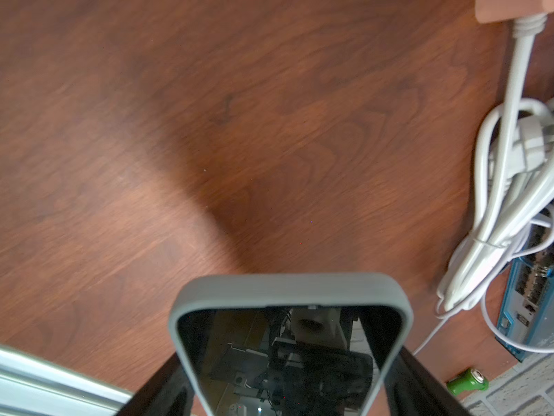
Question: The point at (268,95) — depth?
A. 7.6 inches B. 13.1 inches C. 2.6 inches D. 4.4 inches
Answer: D

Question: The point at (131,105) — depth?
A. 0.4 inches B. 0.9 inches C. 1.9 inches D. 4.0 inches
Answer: D

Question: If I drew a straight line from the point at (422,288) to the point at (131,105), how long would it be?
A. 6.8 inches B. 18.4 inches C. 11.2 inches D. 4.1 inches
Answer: C

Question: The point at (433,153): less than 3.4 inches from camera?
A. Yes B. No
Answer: B

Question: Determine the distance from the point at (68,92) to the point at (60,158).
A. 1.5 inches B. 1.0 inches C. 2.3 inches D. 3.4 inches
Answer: B

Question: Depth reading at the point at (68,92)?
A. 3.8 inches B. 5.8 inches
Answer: A

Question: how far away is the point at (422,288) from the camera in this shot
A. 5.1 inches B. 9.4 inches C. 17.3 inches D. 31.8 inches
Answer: B

